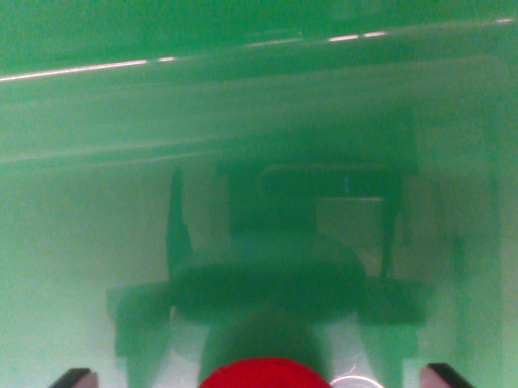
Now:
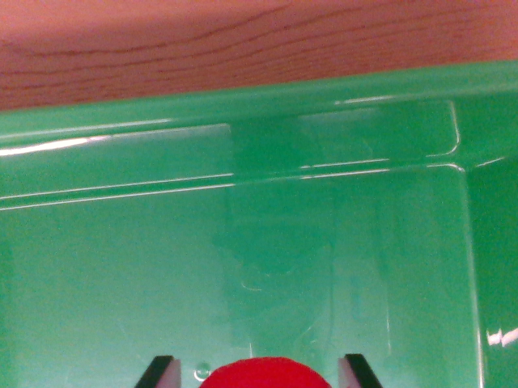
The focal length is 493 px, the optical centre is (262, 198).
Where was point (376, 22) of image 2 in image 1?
out of view
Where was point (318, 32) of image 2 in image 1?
out of view
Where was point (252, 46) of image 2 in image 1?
out of view
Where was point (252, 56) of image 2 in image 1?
out of view
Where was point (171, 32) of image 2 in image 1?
out of view
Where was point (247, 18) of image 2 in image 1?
out of view
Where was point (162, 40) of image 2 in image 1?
out of view
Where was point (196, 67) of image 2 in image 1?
out of view
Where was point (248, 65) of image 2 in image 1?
out of view
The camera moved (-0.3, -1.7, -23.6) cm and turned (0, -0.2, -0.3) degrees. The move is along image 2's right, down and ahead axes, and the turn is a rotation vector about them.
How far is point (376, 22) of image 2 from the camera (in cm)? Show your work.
Match in image 1: out of view, so can't triangulate
Estimated depth: about 34.4 cm
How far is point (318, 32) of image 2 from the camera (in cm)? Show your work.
Match in image 1: out of view, so can't triangulate
Estimated depth: about 34.5 cm
